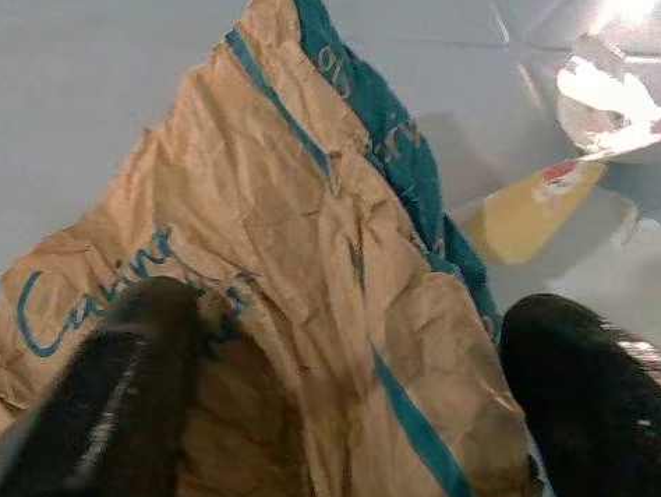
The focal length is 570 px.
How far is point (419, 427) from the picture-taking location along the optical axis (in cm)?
7.2

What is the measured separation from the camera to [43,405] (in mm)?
63

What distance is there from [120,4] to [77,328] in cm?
14.1

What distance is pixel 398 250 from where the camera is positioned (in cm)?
8.7

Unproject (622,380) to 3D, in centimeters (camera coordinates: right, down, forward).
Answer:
(3.6, 1.6, 7.1)

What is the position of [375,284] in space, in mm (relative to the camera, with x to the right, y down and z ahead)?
(7, 5, 86)

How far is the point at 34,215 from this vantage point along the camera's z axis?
0.458ft

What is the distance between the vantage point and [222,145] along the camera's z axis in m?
0.111

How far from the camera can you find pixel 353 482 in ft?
0.261

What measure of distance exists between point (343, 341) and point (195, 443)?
29 millimetres

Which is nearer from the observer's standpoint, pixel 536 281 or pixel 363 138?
pixel 363 138

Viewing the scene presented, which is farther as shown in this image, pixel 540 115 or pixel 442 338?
pixel 540 115

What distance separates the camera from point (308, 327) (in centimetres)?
9.2

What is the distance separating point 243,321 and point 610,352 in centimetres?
5.7

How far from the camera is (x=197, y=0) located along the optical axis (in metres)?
0.211

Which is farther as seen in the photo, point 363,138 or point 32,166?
point 32,166

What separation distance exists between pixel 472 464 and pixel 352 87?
0.073 m

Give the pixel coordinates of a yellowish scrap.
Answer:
(530, 203)
